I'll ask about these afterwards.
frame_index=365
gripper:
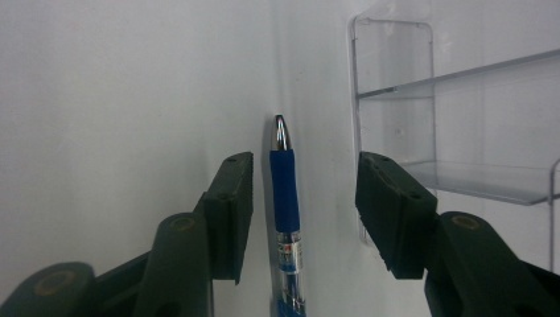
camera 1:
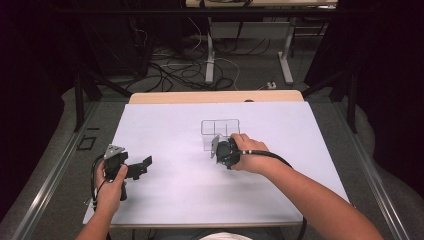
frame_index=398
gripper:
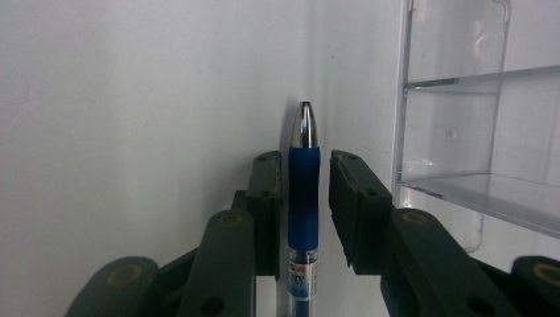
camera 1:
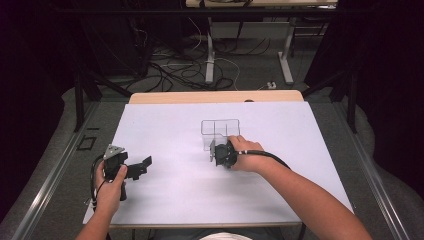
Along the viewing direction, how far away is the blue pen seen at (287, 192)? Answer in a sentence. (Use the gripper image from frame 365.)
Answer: In camera coordinates, the blue pen seen at (287, 192) has a depth of 5.3 inches.
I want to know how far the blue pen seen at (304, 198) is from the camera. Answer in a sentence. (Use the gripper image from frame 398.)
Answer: The blue pen seen at (304, 198) sits 3.6 inches from the camera.
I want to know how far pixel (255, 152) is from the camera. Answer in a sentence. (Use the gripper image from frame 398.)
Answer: Pixel (255, 152) has a depth from the camera of 4.3 inches.
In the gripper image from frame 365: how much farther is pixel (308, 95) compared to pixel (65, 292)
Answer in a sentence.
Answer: The additional distance from the camera to pixel (308, 95), beyond pixel (65, 292), is 3.9 inches.
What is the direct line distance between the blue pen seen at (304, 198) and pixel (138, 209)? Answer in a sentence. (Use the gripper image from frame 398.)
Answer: Between the blue pen seen at (304, 198) and pixel (138, 209), the distance is 2.3 inches.
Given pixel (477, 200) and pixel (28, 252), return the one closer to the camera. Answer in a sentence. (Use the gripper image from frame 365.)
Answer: Of pixel (477, 200) and pixel (28, 252), the shallower in depth is pixel (28, 252).
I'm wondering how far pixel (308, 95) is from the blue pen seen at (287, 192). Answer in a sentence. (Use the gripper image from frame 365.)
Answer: The distance of the blue pen seen at (287, 192) from pixel (308, 95) is about 2.0 inches.
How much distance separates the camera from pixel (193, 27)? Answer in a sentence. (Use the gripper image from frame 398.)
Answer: Pixel (193, 27) sits 3.7 inches from the camera.
